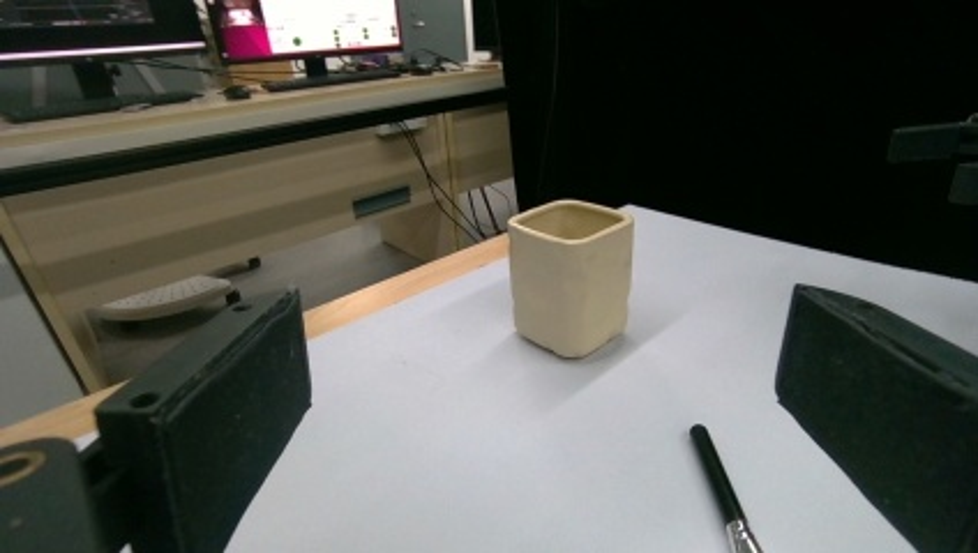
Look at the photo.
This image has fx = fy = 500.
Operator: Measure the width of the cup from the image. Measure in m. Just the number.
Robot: 0.097
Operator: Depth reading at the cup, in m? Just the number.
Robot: 0.371
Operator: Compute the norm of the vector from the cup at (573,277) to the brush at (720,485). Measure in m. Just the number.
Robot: 0.163
